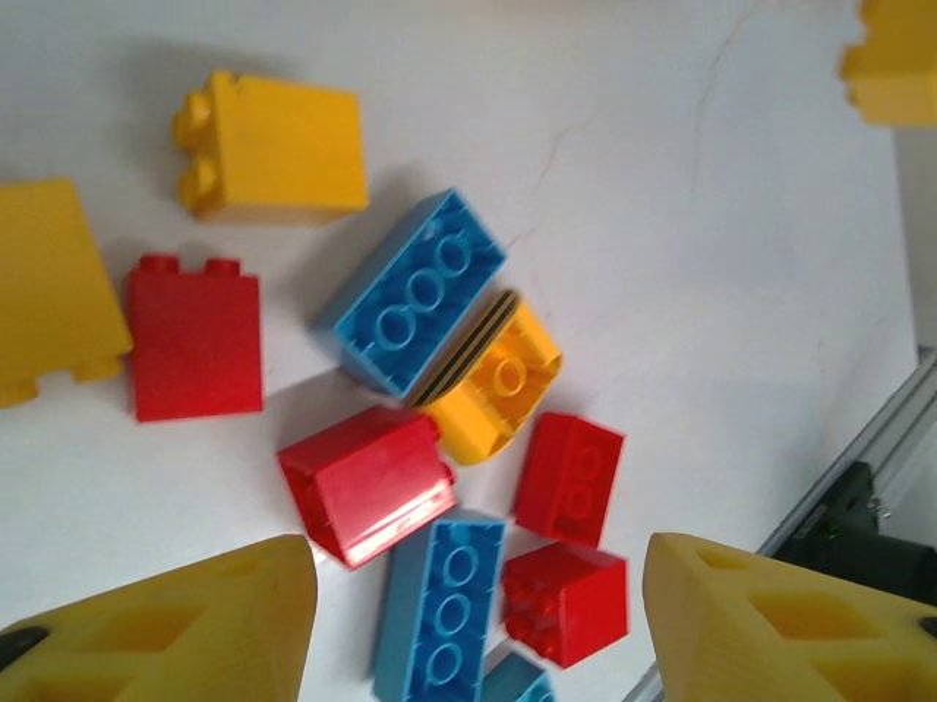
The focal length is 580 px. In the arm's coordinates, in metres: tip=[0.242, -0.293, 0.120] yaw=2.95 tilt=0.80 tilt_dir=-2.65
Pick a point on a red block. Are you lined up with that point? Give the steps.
Red block: pixel (369, 478)
Going straight down, the gripper lands at: (283, 480)
Gap right in the picture: about 0.018 m
Gap up in the picture: about 0.000 m
Picture right, in the arm's axes = (cos(yaw), sin(yaw)) = (cos(2.95), sin(2.95)) = (-0.982, 0.190)
Picture up, in the arm's axes = (-sin(yaw), cos(yaw)) = (-0.190, -0.982)
Move = gap right * picture right + gap up * picture up = 0.018 * (-0.982, 0.190) + 0.000 * (-0.190, -0.982) = (-0.018, 0.003) m
Goal = tip + move = (0.242, -0.293) + (-0.018, 0.003) = (0.224, -0.290) m
Length of the move = sqrt((-0.018)^2 + 0.003^2) = 0.018 m
Lined up (within 0.02 m)? 0.018 < 0.02, so yes
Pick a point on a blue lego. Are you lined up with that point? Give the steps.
Blue lego: pixel (391, 318)
Going straight down, the gripper lands at: (283, 480)
Gap right in the picture: about 0.033 m
Gap up in the picture: about 0.047 m
Picture right, in the arm's axes = (cos(yaw), sin(yaw)) = (cos(2.95), sin(2.95)) = (-0.982, 0.190)
Picture up, in the arm's axes = (-sin(yaw), cos(yaw)) = (-0.190, -0.982)
Move = gap right * picture right + gap up * picture up = 0.033 * (-0.982, 0.190) + 0.047 * (-0.190, -0.982) = (-0.041, -0.040) m
Goal = tip + move = (0.242, -0.293) + (-0.041, -0.040) = (0.201, -0.333) m
Length of the move = sqrt((-0.041)^2 + (-0.040)^2) = 0.057 m
Lined up (within 0.02 m)? 0.057 >= 0.02, so no
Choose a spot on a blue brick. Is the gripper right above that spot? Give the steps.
Blue brick: pixel (516, 680)
Going straight down, the gripper lands at: (283, 480)
Gap right in the picture: about 0.091 m
Gap up in the picture: about -0.090 m
Picture right, in the arm's axes = (cos(yaw), sin(yaw)) = (cos(2.95), sin(2.95)) = (-0.982, 0.190)
Picture up, in the arm's axes = (-sin(yaw), cos(yaw)) = (-0.190, -0.982)
Move = gap right * picture right + gap up * picture up = 0.091 * (-0.982, 0.190) + (-0.090) * (-0.190, -0.982) = (-0.072, 0.106) m
Goal = tip + move = (0.242, -0.293) + (-0.072, 0.106) = (0.170, -0.187) m
Length of the move = sqrt((-0.072)^2 + 0.106^2) = 0.128 m
Lined up (within 0.02 m)? 0.128 >= 0.02, so no
